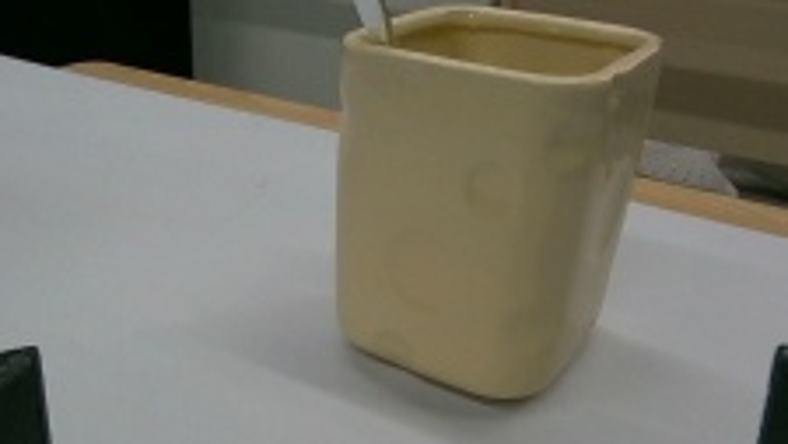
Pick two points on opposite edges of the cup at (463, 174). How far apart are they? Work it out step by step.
Real span ~ 13.0 cm
Opposite edges: (416, 372), (503, 8)
Span in pixels = sqrt((503 - 416)**2 + (372 - 8)**2) = 374 px
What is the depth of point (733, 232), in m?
0.371
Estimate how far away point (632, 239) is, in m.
0.366
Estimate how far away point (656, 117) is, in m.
1.391
